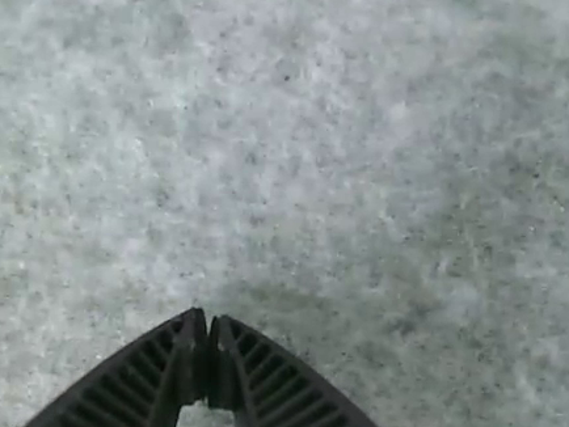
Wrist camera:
The spot at pixel (497, 104) lies at roughly 6.0 in from the camera.
The distance from the camera to the spot at pixel (198, 83) comes out to 5.6 in.
The range from the camera to the spot at pixel (43, 134) is 5.3 in.
The picture puts the spot at pixel (369, 176) at a depth of 5.7 in.
